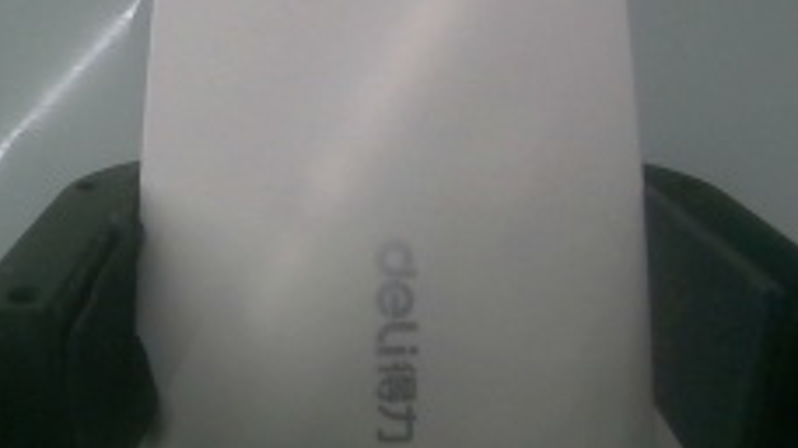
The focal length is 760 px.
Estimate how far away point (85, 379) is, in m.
0.072
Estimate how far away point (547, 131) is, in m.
0.090
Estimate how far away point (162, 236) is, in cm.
8.9
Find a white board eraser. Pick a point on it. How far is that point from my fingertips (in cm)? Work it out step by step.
Where the fingertips would meet: pixel (373, 218), depth: about 11.4 cm
White board eraser: pixel (393, 309), depth: about 8.6 cm
Ahead = object depth - fingertip depth = 8.6 - 11.4 = -2.8 cm
Right of the fingertips: about 0.0 cm
Down from the fingertips: about 0.8 cm
Straight-line distance = sqrt(ahead^2 + right^2 + down^2) = sqrt((-2.8)^2 + 0.0^2 + 0.8^2) = 2.9 cm
